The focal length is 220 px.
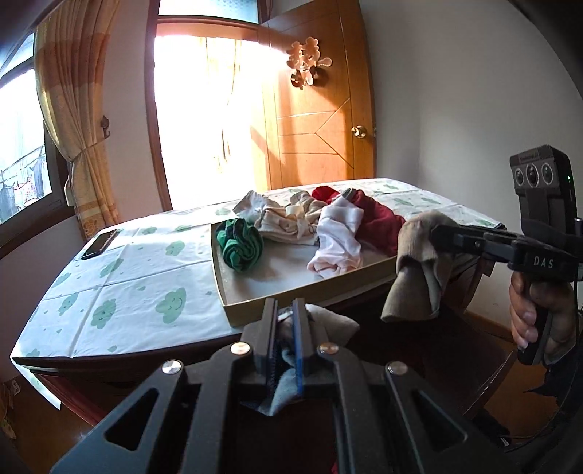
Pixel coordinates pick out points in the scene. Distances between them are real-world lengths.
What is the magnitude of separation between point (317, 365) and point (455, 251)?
0.145 m

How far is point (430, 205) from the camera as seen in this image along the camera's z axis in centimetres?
51.6

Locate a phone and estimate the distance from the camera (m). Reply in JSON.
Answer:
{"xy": [100, 244], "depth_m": 0.430}

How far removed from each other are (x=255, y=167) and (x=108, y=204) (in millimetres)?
1037

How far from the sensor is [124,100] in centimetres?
68.4

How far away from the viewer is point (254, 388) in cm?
6.3

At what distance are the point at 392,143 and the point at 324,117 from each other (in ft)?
1.217

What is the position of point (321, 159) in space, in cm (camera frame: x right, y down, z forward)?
(19.6, -48.7, 112.8)

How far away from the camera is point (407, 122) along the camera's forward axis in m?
0.779

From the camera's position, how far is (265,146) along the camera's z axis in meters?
1.374

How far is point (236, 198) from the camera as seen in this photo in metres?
0.645

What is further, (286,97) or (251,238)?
(286,97)

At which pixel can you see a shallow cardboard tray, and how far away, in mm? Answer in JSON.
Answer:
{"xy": [285, 270], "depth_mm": 294}

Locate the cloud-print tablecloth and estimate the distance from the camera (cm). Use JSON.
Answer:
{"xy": [128, 299], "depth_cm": 25.1}

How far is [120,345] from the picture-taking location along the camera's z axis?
0.584 ft

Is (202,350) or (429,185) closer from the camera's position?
(202,350)

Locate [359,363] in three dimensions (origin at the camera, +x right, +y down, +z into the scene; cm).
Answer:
(2.6, 4.0, 6.7)

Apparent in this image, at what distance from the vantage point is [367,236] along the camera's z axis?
310 mm

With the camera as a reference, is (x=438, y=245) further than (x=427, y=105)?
No

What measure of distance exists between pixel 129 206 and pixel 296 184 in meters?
0.969
